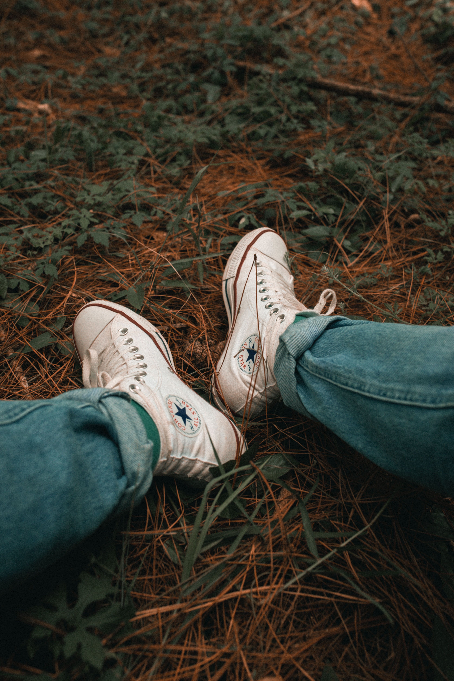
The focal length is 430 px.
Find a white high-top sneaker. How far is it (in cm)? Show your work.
Position in the image: (256, 321)
Edge pixels: (241, 413), (272, 230)
Apparent span = √((272 - 241)² + (413 - 230)²) = 186 px
Real span ≈ 27.4 cm
Distance = focal length × real span / apparent span = 430 × 27.4 / 186 = 63.3 cm
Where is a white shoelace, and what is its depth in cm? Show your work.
Position in the image: (287, 293)
Edge pixels: (257, 284), (334, 308)
Apparent span = √((334 - 257)² + (308 - 284)²) = 81 px
Real span ≈ 12.4 cm
Distance = focal length × real span / apparent span = 430 × 12.4 / 81 = 65.8 cm
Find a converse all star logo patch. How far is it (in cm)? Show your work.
Position in the image: (249, 355)
Edge pixels: (246, 374), (253, 334)
Apparent span = √((253 - 246)² + (374 - 334)²) = 41 px
Real span ≈ 5.8 cm
Distance = focal length × real span / apparent span = 430 × 5.8 / 41 = 60.8 cm
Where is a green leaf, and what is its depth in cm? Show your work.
Position in the image: (186, 199)
Edge pixels: (169, 231), (204, 165)
Apparent span = √((204 - 169)² + (231 - 165)²) = 75 px
Real span ≈ 11.8 cm
Distance = focal length × real span / apparent span = 430 × 11.8 / 75 = 67.7 cm
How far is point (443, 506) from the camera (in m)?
0.536
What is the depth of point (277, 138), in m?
0.928
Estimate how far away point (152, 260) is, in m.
0.732
